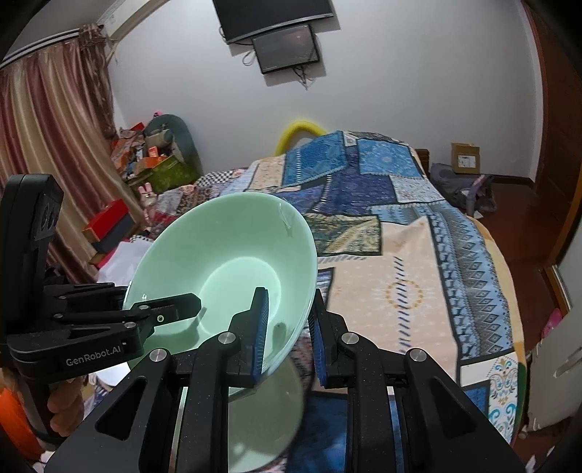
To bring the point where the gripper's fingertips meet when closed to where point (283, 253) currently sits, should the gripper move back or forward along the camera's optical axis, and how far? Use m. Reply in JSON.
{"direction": "forward", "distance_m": 0.022}

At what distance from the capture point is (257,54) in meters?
1.071

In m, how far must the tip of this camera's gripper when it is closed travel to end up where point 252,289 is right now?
0.040

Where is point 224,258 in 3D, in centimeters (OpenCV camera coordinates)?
(-4.9, 1.4, 18.0)

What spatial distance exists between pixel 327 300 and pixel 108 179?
1927mm

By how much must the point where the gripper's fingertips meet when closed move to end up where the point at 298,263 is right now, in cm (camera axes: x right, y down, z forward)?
(0.7, -2.4, 0.3)

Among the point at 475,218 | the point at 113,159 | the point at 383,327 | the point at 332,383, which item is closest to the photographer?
the point at 332,383

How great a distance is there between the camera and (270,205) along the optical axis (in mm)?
150

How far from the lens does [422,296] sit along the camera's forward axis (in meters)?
0.258

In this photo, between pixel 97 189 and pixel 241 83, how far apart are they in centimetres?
139.3

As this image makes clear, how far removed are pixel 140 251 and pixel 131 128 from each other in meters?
1.646

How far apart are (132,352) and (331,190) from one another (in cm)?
60.2

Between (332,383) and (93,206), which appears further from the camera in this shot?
(93,206)

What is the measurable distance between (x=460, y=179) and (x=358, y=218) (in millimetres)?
1150

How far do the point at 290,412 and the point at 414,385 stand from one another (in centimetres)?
17.7

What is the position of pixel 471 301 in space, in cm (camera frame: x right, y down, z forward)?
(24.5, 7.9, 21.2)

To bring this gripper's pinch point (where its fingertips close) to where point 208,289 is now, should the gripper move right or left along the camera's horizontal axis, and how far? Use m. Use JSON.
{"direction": "left", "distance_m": 0.063}

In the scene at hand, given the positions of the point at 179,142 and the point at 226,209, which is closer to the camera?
the point at 226,209

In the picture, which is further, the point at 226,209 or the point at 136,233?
the point at 136,233

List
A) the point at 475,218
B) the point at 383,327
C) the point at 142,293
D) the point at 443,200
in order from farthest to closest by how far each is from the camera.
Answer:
the point at 475,218
the point at 443,200
the point at 383,327
the point at 142,293

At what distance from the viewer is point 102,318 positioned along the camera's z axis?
3.49 inches

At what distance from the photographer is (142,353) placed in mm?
87

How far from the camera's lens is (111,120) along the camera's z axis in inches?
56.57

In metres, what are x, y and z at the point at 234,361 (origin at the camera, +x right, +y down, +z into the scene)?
(-0.018, 0.042, 0.070)

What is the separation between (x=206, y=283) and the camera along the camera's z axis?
17.8cm

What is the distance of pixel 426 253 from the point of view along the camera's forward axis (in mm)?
303

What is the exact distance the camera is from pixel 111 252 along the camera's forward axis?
86.7 cm
